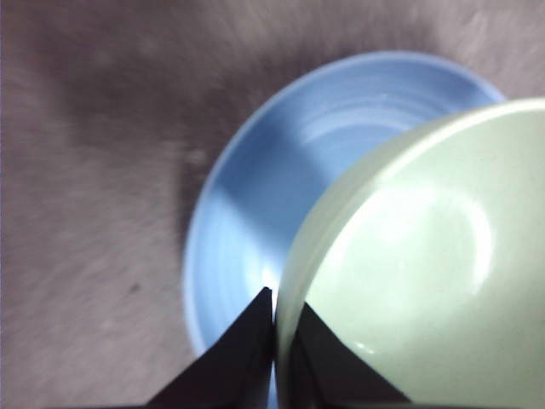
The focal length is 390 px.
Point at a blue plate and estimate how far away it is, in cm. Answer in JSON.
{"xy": [301, 140], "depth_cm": 19.2}
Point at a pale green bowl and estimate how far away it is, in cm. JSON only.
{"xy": [417, 257], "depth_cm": 16.3}
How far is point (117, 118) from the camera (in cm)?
17.5
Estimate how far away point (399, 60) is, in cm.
17.8
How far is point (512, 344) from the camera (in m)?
0.16
